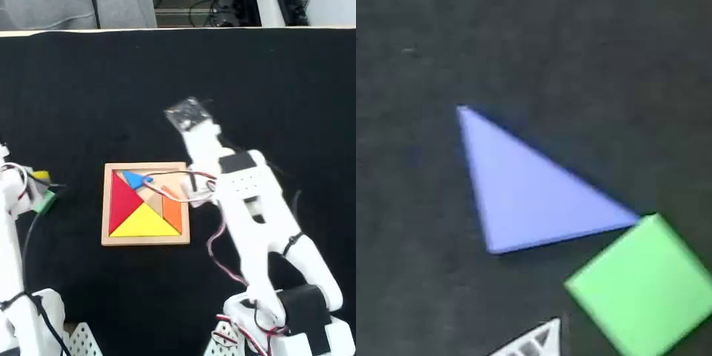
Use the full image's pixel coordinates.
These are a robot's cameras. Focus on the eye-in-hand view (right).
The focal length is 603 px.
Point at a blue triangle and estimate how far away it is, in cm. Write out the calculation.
Position in the image: (533, 193)
Edge pixels: (491, 251), (550, 159)
Apparent size = sqrt((550 - 491)**2 + (251 - 159)**2) = 109 px
Real size ~ 3.5 cm
Depth = focal length * real size / apparent size = 603 * 3.5 / 109 = 19.4 cm
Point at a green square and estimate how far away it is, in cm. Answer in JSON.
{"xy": [648, 290], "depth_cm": 19.0}
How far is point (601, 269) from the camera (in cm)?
19.0
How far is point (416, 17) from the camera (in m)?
0.194
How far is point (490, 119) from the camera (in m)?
0.193
